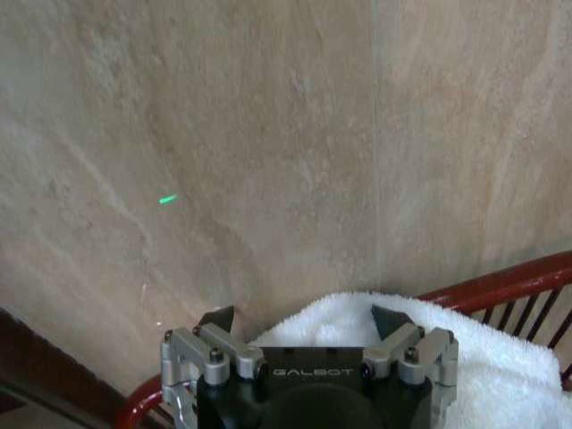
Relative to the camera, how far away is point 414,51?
131 millimetres

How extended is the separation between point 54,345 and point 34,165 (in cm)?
11.8

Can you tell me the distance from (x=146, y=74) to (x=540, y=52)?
0.18m

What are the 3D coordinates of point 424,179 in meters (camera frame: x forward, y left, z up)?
(0.168, -0.078, 0.017)

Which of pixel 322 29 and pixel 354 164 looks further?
pixel 354 164

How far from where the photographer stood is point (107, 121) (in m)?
0.13

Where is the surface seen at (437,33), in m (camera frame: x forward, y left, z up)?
(0.128, -0.065, 0.061)

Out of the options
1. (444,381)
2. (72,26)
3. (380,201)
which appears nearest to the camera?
(72,26)

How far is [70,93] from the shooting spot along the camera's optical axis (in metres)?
0.12

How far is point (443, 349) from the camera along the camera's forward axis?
14.2 centimetres

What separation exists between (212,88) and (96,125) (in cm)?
5.6

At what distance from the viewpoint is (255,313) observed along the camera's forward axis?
0.21 meters

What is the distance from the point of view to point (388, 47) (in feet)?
0.42

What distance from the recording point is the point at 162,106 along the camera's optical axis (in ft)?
0.43

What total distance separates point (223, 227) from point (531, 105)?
0.17m

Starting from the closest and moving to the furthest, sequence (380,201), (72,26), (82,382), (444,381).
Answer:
(72,26) < (444,381) < (380,201) < (82,382)

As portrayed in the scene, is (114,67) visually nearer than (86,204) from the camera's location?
Yes

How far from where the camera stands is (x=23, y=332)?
0.19m

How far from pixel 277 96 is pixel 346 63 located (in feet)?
0.11

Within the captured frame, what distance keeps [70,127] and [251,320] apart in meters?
0.14

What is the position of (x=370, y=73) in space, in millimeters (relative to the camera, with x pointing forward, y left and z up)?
(134, -37, 50)

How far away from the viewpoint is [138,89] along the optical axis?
0.13 meters
